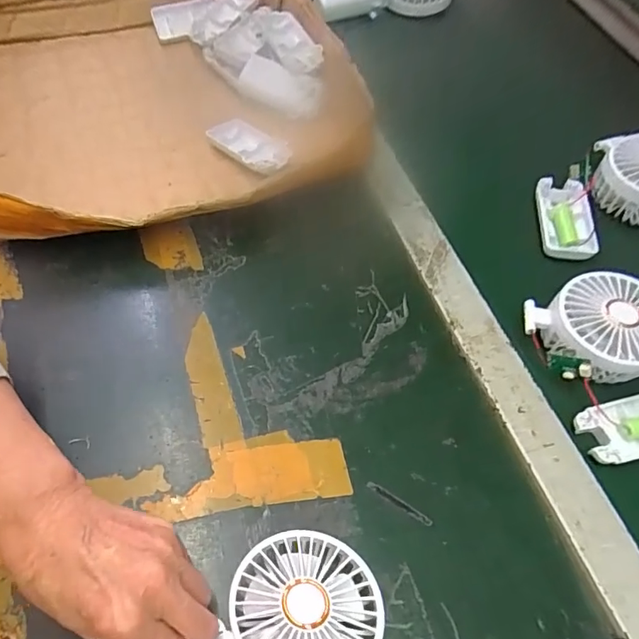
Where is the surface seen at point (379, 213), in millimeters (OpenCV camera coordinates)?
(48, -94, 496)

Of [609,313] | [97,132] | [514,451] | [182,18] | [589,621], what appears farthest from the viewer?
[182,18]

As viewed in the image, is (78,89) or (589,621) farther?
(78,89)

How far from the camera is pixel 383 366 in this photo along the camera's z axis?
1.368 ft

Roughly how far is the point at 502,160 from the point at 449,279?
0.810 metres

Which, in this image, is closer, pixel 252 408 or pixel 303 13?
pixel 252 408

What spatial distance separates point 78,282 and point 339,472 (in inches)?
11.39

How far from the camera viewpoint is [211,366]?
39.0 centimetres

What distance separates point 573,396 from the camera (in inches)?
16.47

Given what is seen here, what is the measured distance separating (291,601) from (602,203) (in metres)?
0.487

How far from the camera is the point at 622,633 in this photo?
1.051 ft

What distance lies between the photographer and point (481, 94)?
112.5cm

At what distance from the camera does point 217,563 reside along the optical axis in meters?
0.301

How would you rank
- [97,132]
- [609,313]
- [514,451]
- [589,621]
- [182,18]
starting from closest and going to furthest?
[589,621], [514,451], [609,313], [97,132], [182,18]

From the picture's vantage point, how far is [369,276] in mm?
464

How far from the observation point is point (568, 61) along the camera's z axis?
100.9 centimetres

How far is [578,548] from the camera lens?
349 mm

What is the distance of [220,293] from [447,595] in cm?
29.6

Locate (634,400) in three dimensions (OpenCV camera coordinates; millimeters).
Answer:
(237, 70, 421)

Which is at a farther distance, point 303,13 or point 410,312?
point 303,13

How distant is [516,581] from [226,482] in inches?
8.20

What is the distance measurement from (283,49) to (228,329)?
345 millimetres

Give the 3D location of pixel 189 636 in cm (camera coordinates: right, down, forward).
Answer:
(-6.7, 16.4, 21.7)
